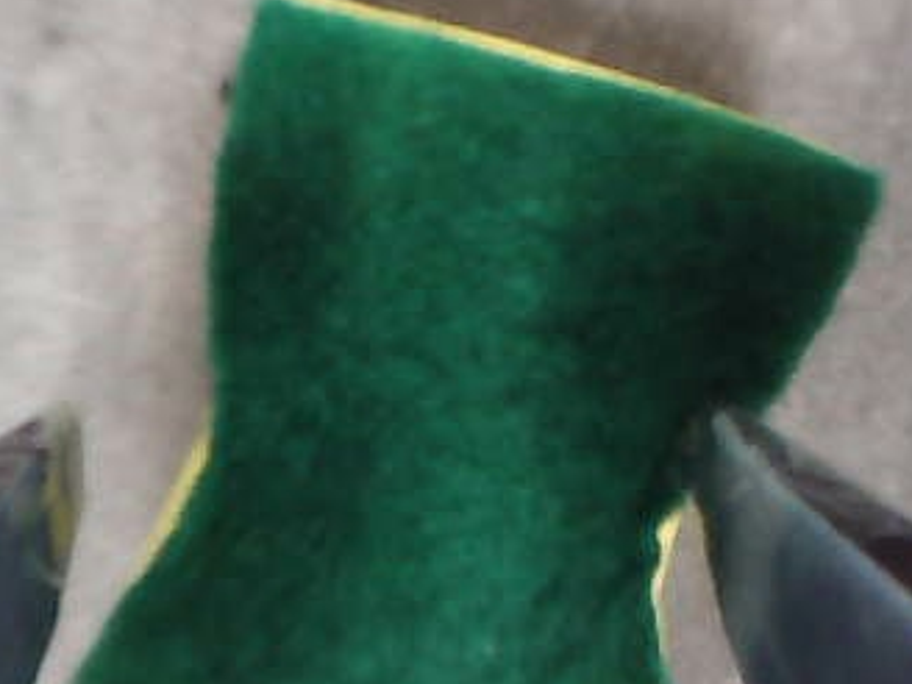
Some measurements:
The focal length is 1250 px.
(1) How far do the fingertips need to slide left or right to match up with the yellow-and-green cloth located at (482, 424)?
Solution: 0.9 cm right.
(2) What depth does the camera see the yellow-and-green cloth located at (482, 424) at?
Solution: 12.0 cm.
